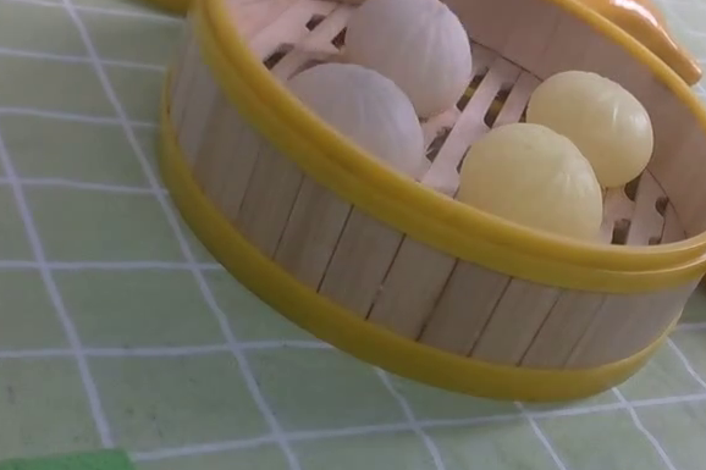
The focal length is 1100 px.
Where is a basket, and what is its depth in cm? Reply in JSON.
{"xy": [498, 310], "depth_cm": 35.0}
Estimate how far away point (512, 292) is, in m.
0.346
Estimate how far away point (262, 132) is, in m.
0.340
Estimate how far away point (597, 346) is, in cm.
37.8
